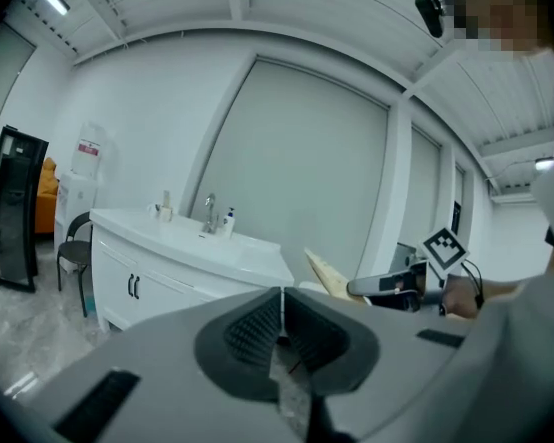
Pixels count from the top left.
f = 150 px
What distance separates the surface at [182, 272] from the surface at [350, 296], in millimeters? 604mm
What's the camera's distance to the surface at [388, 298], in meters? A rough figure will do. 0.18m
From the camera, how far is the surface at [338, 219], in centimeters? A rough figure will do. 124cm
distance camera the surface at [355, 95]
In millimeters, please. 1196mm
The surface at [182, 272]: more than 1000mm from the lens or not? No
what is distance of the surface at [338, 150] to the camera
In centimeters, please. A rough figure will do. 121cm
